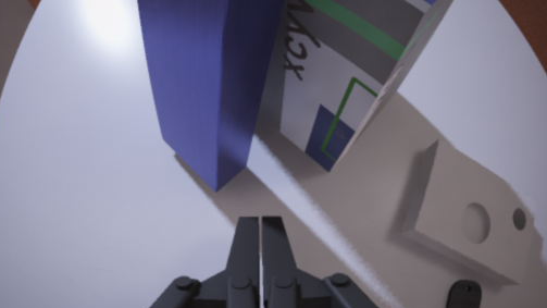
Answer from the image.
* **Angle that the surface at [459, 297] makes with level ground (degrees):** 0
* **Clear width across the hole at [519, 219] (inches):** 0.6
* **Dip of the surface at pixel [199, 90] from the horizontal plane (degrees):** 76
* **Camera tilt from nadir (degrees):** 22
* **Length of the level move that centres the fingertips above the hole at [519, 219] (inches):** 6.3
